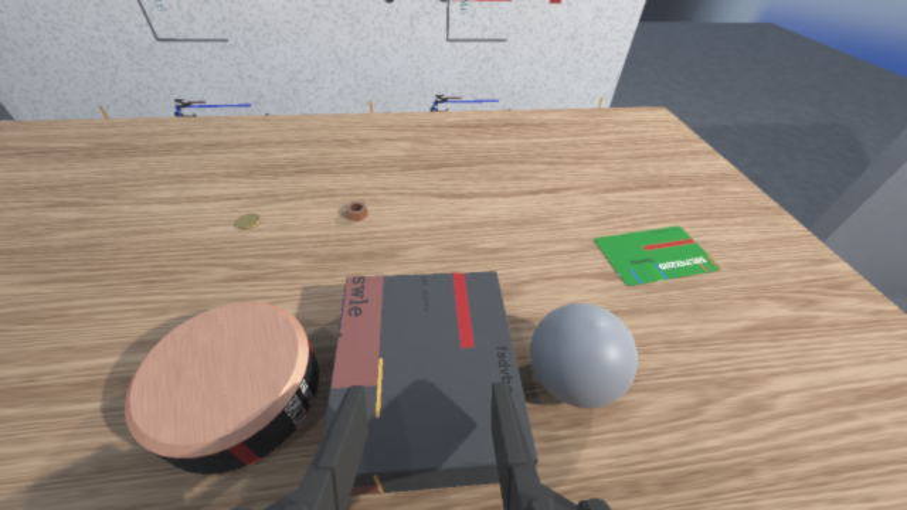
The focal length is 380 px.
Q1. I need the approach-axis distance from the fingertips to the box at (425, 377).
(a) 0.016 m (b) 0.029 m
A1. b

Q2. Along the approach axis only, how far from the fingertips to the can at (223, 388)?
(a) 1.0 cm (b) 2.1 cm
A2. b

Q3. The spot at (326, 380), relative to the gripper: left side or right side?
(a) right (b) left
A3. b

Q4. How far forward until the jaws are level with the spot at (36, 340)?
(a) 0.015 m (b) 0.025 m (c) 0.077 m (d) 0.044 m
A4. c

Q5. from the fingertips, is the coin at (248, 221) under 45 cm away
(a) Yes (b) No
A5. a

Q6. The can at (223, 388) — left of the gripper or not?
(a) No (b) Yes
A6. b

